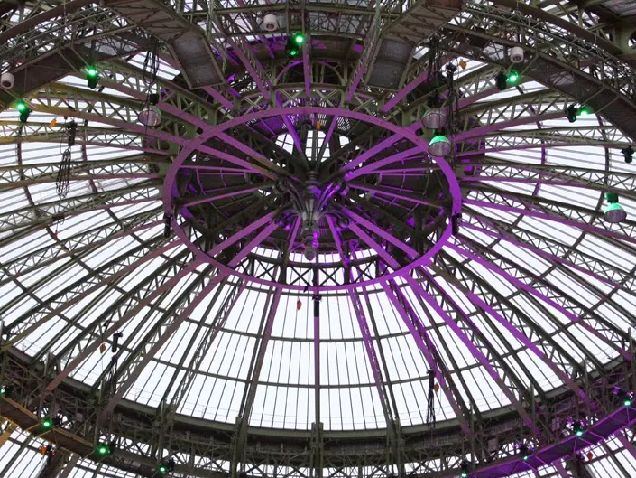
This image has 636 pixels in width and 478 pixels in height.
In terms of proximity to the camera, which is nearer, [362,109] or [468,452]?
[362,109]

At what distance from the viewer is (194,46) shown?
23.7 meters

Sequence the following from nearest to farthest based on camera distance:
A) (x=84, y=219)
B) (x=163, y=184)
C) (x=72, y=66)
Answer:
(x=72, y=66), (x=163, y=184), (x=84, y=219)

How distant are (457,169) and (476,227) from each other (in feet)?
8.63

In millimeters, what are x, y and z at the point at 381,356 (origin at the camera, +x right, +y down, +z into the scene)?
(2926, 5433, 42688)

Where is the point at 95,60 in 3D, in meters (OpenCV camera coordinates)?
(-6.18, -4.93, 25.58)

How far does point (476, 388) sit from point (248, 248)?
15.6 metres

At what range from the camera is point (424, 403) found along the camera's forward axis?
43.9 m

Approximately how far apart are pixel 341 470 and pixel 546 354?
39.9ft

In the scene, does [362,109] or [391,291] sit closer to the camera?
[362,109]

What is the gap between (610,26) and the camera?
26281mm

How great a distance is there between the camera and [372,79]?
2535 cm

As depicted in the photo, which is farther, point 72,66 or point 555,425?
point 555,425

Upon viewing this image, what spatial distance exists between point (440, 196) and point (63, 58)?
14539 millimetres

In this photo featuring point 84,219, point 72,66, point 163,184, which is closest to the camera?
point 72,66

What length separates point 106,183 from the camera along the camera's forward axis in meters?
34.8

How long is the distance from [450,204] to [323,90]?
6.55 meters

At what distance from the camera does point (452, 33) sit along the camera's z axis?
25214mm

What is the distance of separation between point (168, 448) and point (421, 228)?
55.1ft

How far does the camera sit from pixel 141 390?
4313cm

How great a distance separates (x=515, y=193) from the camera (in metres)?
32.5

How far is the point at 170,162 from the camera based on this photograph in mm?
31114

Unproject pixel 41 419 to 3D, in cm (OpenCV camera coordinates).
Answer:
(-1151, 750, 3840)
